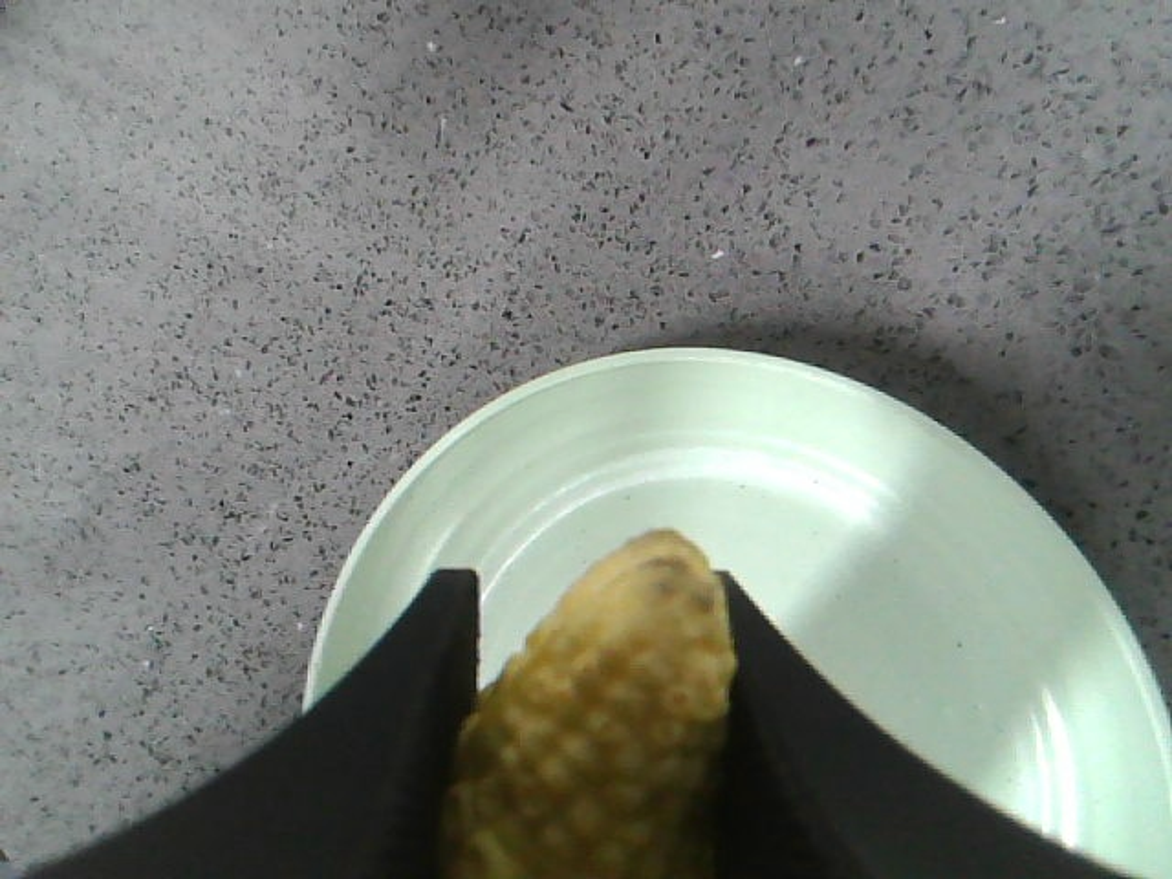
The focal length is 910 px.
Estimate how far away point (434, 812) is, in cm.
6.6
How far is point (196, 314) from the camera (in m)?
0.285
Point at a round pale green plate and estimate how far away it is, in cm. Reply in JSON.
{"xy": [901, 559], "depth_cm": 20.0}
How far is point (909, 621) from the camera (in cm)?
20.0
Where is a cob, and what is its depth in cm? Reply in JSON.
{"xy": [588, 751], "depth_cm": 8.5}
